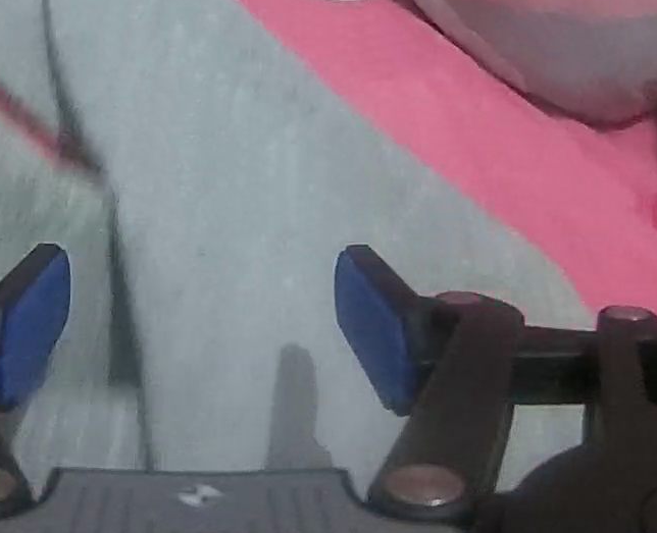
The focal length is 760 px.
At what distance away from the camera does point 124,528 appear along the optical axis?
0.200 feet

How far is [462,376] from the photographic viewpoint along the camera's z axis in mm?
88

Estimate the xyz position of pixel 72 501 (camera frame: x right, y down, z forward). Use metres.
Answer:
(-0.022, 0.022, 0.063)

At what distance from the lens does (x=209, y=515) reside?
0.064 meters

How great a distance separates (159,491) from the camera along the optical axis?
0.217ft

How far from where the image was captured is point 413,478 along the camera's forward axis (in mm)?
70

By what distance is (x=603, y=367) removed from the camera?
0.297ft

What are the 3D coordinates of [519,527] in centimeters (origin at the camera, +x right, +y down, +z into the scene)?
(1.8, 2.4, 6.4)

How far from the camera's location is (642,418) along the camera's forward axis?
7.9 cm

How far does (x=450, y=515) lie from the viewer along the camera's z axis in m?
0.067

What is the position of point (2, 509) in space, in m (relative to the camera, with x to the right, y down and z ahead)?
(-0.028, 0.023, 0.061)

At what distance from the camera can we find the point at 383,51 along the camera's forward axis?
367 mm
